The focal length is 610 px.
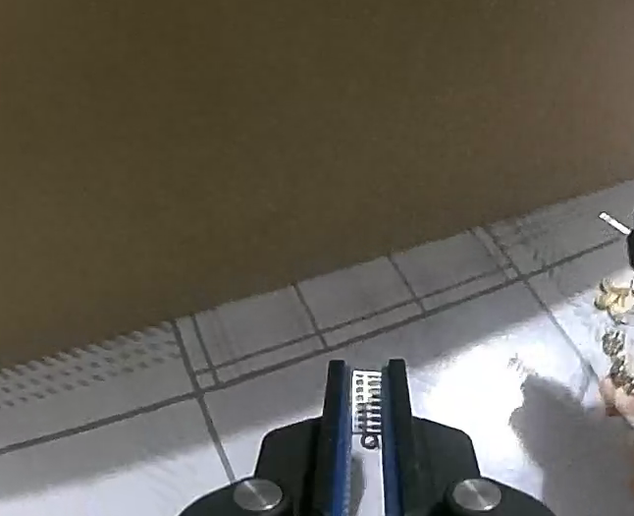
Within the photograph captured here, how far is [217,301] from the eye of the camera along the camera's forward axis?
0.156 metres

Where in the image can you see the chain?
[620,359]

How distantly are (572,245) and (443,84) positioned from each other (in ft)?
0.291

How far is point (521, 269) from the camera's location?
0.577ft

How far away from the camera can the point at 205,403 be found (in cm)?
14.2

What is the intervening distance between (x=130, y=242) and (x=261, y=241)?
33 millimetres

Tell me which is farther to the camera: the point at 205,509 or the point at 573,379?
the point at 573,379

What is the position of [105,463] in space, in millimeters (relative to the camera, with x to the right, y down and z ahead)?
(-50, 48, 129)

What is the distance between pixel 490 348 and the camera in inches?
6.22

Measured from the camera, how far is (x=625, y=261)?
18.2 cm

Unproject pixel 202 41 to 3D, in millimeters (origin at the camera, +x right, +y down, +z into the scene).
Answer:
(-19, -35, 93)

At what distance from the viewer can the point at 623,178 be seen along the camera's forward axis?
0.204 m

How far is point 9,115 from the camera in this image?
8.8 centimetres

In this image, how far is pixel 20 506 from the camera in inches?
4.69

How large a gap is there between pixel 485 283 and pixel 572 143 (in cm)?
5.0

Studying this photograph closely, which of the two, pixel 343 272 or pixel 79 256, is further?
pixel 343 272

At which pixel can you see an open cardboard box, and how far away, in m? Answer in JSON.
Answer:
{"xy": [265, 79], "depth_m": 0.105}

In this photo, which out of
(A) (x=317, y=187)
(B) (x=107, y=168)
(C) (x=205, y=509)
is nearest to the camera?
(C) (x=205, y=509)

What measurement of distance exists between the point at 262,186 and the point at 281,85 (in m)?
0.027
